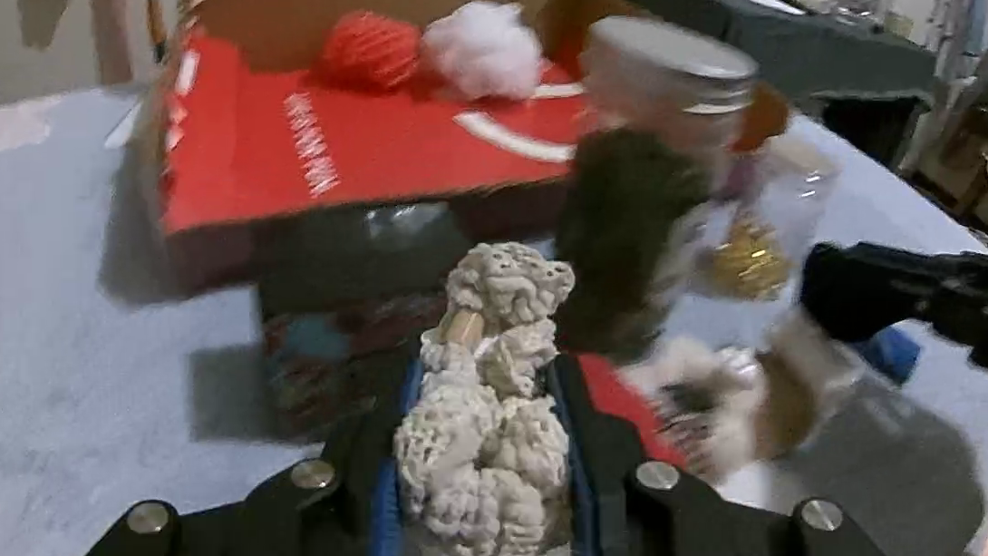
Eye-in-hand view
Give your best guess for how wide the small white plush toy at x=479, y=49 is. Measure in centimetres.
9 cm
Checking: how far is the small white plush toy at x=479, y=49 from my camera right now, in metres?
0.38 m
